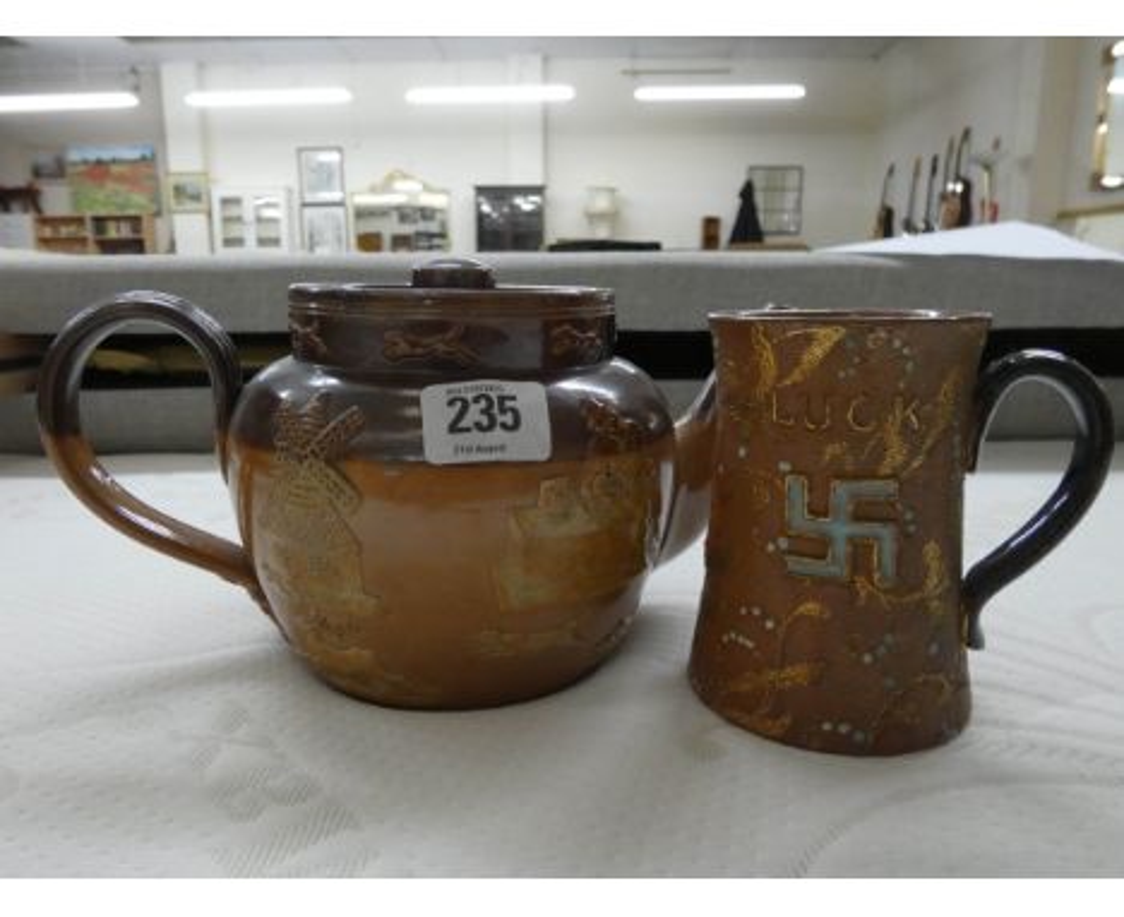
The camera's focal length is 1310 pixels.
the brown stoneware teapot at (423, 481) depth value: 14.4 in
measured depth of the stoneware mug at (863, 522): 14.5 in
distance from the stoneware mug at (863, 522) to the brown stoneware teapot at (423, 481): 4.9 in
